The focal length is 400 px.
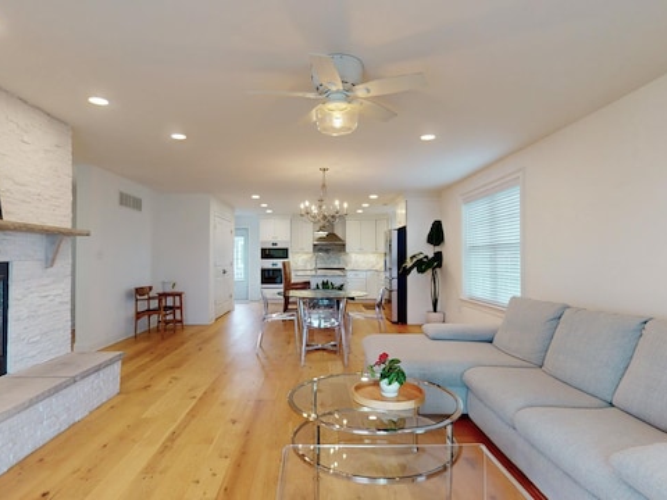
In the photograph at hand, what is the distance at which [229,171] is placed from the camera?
16.5 feet

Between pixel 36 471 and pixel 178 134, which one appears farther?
pixel 178 134

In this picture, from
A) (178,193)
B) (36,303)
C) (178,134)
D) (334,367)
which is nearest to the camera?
(36,303)

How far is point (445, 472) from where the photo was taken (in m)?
2.07

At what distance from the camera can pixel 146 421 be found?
2.85m

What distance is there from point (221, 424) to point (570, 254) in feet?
10.4

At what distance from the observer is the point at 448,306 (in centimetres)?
640

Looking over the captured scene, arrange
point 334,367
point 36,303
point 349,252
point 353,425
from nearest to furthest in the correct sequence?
point 353,425
point 36,303
point 334,367
point 349,252

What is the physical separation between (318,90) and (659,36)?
1.78m

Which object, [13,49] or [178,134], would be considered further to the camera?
[178,134]

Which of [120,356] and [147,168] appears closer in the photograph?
[120,356]

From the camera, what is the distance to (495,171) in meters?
4.81

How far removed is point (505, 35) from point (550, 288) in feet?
8.37

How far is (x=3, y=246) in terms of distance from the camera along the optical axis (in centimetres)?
269

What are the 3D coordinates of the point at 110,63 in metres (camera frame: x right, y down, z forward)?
(-1.30, -1.09, 2.26)

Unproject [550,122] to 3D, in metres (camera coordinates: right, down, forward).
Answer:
(1.82, -1.06, 3.38)

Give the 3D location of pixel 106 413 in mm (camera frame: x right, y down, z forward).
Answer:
(-1752, 1257, 2980)

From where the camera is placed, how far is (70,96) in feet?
8.95

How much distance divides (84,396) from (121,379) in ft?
2.96

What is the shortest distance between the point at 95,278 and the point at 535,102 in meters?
5.02

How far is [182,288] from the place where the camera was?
22.0ft

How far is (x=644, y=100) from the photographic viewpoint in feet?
8.85

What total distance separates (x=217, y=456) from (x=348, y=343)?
9.70 feet
